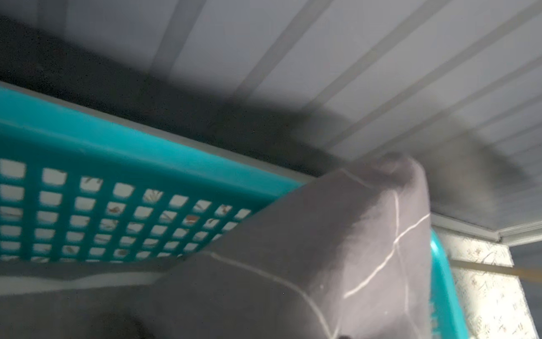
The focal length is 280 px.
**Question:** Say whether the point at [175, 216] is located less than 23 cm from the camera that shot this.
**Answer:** Yes

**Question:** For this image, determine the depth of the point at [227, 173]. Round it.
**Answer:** 12 cm

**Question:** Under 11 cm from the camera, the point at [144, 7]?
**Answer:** No

